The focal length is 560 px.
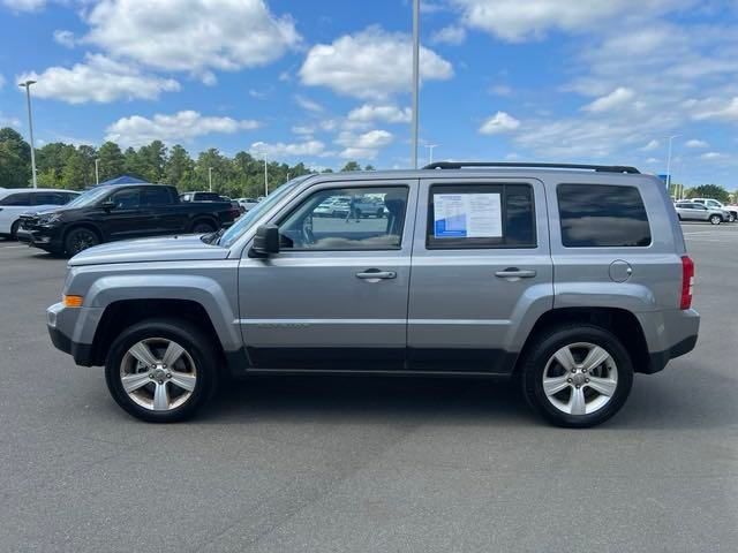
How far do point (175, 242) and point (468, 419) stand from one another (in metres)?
2.72

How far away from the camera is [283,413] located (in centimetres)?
441

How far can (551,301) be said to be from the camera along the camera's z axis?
393 centimetres

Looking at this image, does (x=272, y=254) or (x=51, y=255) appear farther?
(x=51, y=255)

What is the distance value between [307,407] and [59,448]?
1.76m

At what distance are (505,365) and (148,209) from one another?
12691mm

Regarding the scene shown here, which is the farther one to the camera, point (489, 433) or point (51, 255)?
point (51, 255)

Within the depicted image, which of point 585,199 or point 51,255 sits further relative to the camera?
point 51,255

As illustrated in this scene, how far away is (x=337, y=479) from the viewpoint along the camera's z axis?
3369 millimetres

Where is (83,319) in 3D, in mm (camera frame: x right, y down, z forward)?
(-2083, 316, 4090)

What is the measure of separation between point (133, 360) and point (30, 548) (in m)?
1.66

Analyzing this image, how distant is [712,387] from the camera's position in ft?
16.5

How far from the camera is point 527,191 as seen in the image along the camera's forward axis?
4078 millimetres

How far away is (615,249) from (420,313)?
4.80 ft

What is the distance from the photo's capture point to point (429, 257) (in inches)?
156

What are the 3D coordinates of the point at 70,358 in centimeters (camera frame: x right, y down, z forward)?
(-306, 85, 575)

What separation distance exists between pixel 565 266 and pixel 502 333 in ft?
2.12

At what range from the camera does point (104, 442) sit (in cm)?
385

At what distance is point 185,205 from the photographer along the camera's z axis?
15289 mm

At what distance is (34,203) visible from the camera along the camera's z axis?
18.1 m

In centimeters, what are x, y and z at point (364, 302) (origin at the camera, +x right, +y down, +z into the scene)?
(-3, 18, 397)
